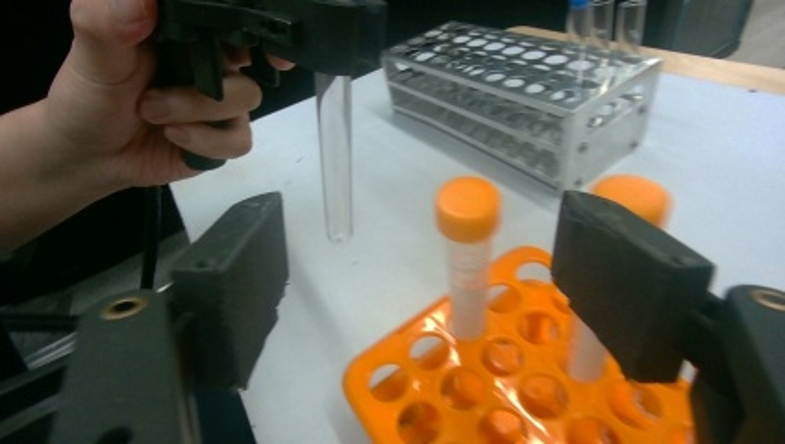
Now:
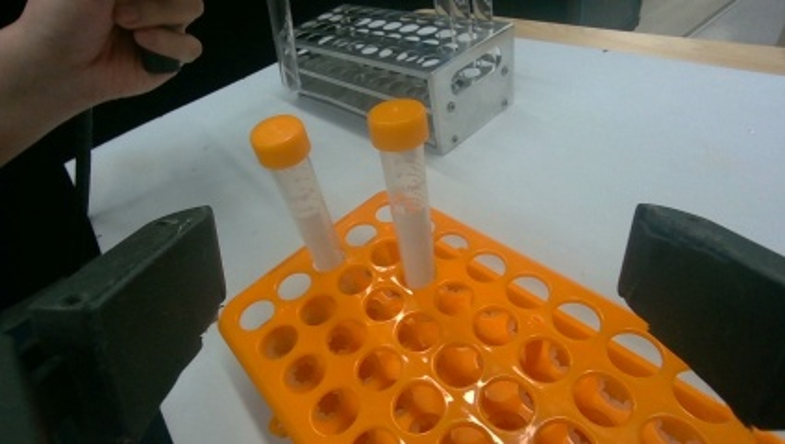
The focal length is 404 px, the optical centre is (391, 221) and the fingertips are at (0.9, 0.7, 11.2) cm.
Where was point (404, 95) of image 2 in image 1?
[525, 128]
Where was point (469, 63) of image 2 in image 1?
[609, 102]
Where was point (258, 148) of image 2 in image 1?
[442, 215]
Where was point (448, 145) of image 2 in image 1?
[571, 187]
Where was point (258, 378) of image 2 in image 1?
out of view
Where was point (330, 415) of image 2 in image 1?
out of view
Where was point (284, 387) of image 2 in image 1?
out of view
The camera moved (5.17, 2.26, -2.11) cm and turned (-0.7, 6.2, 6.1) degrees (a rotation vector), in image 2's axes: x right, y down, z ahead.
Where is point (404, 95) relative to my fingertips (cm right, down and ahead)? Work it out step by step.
In image 1: (525, 128)
Lens distortion: small
Without the rotation = (525, 128) rotated by (0.7, -6.2, -6.1) degrees = (468, 114)
Parallax in x = 468 − 404 = 64 px
Pixels from centre = 468 − 391 = 77 px
Depth = (focal length × move right − pixels from centre × move ahead) / parallax = (404 × 5.17 − 77 × (-2.11)) / 64 = (2088.68 − (-162.47)) / 64 = 2251.15 / 64 = 35.2 cm
Right of the camera = (x − centre x) × depth / focal length = (404 − 391) × 35.2 / 404 = 1.1 cm
Down from the camera = (y − centre y) × depth / focal length = (95 − 221) × 35.2 / 404 = -11.0 cm
Offset = (right, down, depth) − fingertips = (1.1, -11.0, 35.2) − (0.9, 0.7, 11.2) = (0.2, -11.7, 24.0) cm
Between the fingers? no
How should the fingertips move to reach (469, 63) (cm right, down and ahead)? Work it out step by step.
In image 1: (609, 102)
Lens distortion: small
Without the rotation = (609, 102) rotated by (0.7, -6.2, -6.1) degrees = (543, 83)
Parallax in x = 543 − 469 = 74 px
Pixels from centre = 543 − 391 = 152 px
Depth = (focal length × move right − pixels from centre × move ahead) / parallax = (404 × 5.17 − 152 × (-2.11)) / 74 = (2088.68 − (-320.72)) / 74 = 2409.4 / 74 = 32.6 cm
Right of the camera = (x − centre x) × depth / focal length = (469 − 391) × 32.6 / 404 = 6.3 cm
Down from the camera = (y − centre y) × depth / focal length = (63 − 221) × 32.6 / 404 = -12.7 cm
Offset = (right, down, depth) − fingertips = (6.3, -12.7, 32.6) − (0.9, 0.7, 11.2) = (5.4, -13.4, 21.4) cm
Between the fingers? no
